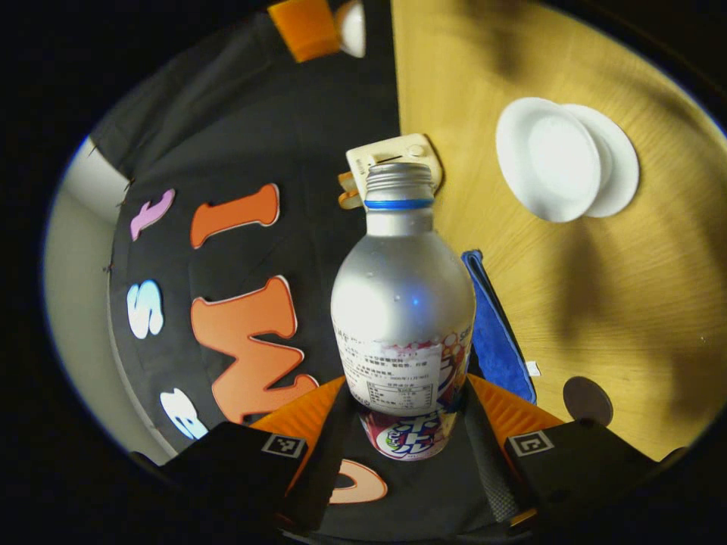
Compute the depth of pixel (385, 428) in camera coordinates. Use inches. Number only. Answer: 4.0
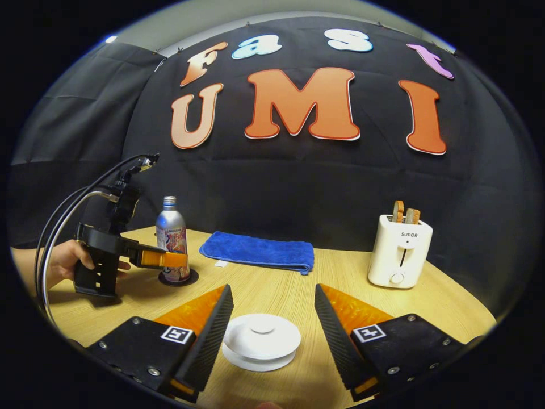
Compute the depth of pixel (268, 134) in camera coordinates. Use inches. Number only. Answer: 20.8
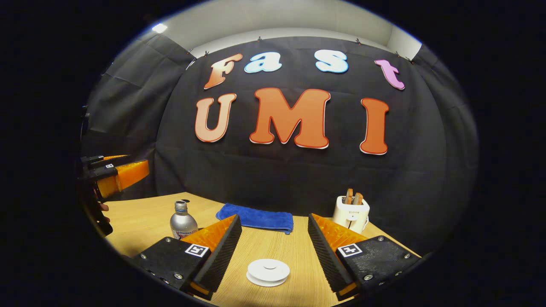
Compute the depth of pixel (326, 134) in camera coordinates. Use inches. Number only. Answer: 21.3
